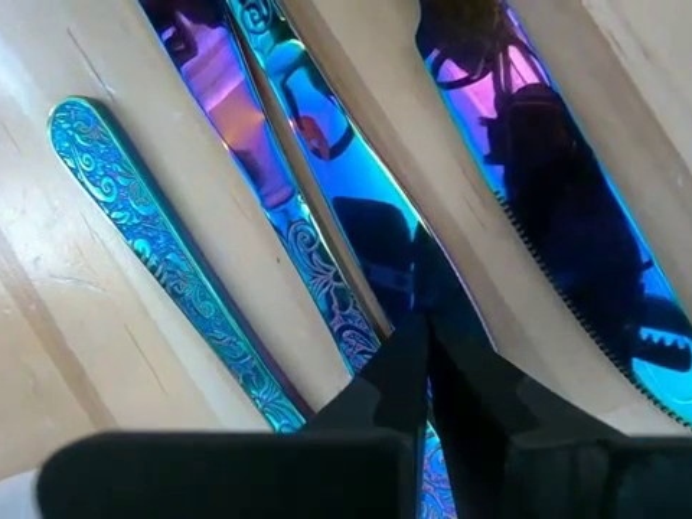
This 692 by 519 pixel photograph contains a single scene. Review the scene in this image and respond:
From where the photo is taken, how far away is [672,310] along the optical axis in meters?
0.08

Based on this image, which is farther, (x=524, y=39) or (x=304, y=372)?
(x=304, y=372)

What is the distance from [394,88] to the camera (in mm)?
94

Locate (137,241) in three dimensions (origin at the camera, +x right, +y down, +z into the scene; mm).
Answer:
(-51, -4, 121)

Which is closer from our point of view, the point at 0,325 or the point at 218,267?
the point at 218,267

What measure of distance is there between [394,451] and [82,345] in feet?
0.43

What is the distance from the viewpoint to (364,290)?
0.338ft

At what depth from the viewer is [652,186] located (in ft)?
0.26

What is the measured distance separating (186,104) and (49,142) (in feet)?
0.14

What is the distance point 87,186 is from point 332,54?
71mm

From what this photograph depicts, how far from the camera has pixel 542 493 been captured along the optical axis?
4.8 cm

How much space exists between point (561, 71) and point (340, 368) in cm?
7.8

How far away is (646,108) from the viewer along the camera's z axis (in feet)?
0.26

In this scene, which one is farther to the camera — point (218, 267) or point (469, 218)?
point (218, 267)

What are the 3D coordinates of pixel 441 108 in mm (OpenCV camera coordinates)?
(19, -30, 91)

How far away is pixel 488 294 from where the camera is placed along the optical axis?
95 mm

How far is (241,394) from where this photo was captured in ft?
0.40
